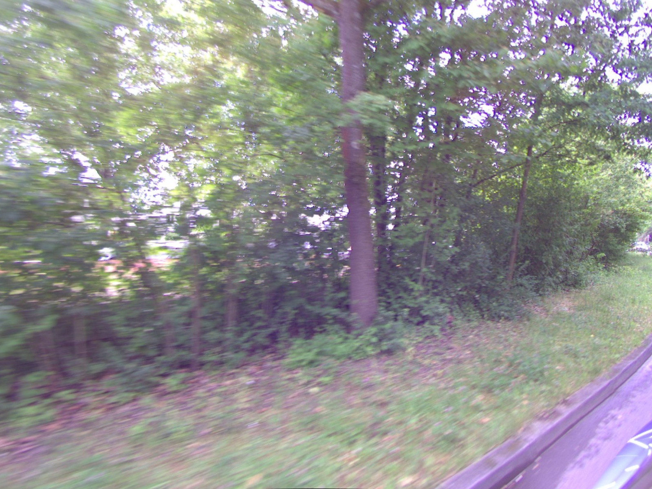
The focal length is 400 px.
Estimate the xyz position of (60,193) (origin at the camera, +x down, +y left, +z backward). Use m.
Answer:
(-0.50, 2.68, -4.02)

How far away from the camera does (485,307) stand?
7969 mm

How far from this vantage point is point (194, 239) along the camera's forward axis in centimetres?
447

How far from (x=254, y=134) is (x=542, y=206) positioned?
8813mm

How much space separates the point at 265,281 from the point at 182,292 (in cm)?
143

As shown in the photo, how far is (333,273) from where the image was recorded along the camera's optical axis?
18.4ft

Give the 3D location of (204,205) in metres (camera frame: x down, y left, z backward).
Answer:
(-0.44, 1.43, -4.74)

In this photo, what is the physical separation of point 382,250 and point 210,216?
3.06 m

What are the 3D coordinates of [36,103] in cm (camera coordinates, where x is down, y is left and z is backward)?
(-116, 248, -339)

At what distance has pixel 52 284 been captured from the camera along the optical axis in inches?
157

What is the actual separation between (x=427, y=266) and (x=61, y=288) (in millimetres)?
4571

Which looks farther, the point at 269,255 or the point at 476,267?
the point at 476,267

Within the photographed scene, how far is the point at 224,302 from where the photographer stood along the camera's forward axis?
6434mm

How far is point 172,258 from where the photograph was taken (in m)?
5.05

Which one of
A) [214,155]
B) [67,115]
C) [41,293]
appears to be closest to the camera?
[41,293]

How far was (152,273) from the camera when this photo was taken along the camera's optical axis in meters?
4.56

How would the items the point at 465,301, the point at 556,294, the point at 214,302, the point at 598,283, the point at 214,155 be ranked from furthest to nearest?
the point at 598,283 → the point at 556,294 → the point at 465,301 → the point at 214,302 → the point at 214,155

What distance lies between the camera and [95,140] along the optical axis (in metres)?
3.56

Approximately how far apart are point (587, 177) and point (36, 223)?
488 inches

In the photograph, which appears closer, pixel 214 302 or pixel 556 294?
pixel 214 302

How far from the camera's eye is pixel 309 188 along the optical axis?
26.4 ft

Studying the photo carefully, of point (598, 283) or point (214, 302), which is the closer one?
point (214, 302)

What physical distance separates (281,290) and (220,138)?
2128mm
